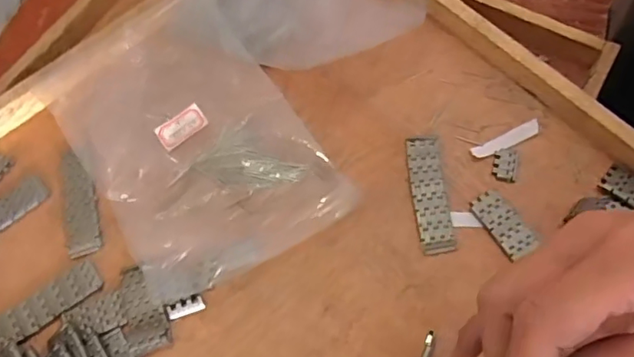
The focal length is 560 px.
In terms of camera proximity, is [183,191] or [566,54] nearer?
[183,191]

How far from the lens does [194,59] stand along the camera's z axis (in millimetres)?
406

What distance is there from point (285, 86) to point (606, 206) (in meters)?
0.229

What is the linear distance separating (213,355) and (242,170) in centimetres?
11.9

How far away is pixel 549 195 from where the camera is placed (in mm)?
344

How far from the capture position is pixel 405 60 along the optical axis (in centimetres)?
40.3

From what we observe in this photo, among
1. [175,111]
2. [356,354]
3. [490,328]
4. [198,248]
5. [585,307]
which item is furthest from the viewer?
[175,111]

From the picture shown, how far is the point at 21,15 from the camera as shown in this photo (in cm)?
51.9

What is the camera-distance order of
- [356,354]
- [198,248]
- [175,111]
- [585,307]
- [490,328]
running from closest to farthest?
[585,307]
[490,328]
[356,354]
[198,248]
[175,111]

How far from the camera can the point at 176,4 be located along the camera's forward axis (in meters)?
0.413

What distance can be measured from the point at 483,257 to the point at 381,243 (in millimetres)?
63

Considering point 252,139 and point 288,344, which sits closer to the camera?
point 288,344

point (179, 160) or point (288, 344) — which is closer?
point (288, 344)

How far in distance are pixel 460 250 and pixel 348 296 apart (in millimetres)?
75

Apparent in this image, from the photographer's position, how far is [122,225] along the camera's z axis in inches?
14.13

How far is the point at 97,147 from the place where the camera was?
38.5cm

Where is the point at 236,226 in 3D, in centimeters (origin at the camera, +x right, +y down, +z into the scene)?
(-5.1, 3.1, 36.2)

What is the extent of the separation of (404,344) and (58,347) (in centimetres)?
20.2

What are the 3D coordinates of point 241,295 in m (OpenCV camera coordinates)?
(-0.046, 0.071, 0.343)

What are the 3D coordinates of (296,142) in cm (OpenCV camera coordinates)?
(-1.3, -2.5, 38.3)

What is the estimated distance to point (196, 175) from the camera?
0.379 m

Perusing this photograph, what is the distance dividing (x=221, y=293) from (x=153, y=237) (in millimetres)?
56

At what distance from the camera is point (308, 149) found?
14.92 inches
